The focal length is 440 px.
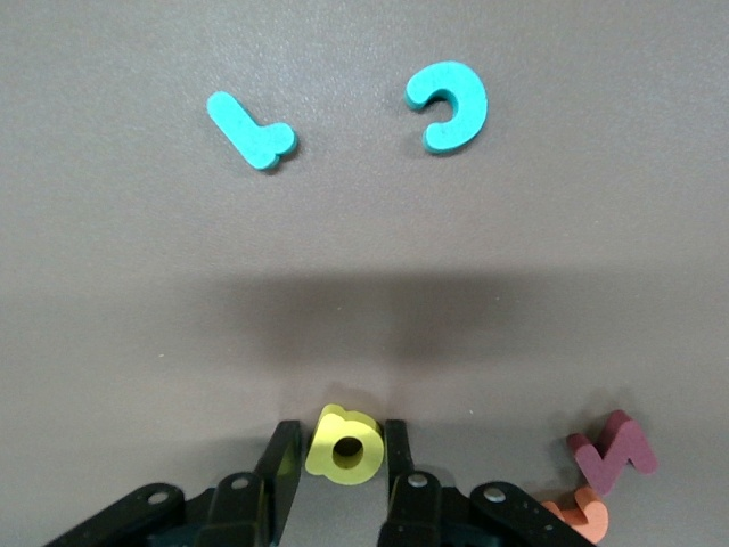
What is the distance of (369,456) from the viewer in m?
0.151

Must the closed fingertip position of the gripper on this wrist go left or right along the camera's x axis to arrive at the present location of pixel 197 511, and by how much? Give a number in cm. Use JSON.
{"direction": "left", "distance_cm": 3.3}

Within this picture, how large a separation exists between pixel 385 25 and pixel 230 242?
0.082m

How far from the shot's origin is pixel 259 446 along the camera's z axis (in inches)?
6.18

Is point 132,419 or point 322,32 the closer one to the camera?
point 322,32

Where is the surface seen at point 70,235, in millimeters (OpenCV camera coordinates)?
(-97, -14, 142)

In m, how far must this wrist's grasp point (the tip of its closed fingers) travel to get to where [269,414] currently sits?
0.030

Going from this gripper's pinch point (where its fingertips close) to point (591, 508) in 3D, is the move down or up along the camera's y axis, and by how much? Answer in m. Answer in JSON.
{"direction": "down", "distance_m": 0.019}

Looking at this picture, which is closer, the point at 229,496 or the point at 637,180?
the point at 229,496

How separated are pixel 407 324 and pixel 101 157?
11.1cm

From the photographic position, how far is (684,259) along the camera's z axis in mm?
144

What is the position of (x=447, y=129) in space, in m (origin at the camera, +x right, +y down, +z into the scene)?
(0.023, -0.044, 0.129)

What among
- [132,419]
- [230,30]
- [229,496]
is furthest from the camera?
[132,419]

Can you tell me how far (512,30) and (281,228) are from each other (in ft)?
0.303

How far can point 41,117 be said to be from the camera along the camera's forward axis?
0.135 m

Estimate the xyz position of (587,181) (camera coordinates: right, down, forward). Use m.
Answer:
(0.069, -0.031, 0.139)

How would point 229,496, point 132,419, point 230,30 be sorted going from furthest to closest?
point 132,419
point 230,30
point 229,496

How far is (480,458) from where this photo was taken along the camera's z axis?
158 millimetres

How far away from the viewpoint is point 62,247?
143 millimetres

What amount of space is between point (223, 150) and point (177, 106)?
1.9 centimetres

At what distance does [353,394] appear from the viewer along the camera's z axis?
15.3 centimetres

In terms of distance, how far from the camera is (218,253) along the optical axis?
0.143 meters

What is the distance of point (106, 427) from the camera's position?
0.155m

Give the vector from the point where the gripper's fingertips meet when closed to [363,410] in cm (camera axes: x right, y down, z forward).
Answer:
(0.9, -1.6, -1.0)

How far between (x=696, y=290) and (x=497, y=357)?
0.069m

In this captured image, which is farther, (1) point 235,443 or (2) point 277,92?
(1) point 235,443

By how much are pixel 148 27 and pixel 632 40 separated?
0.476 ft
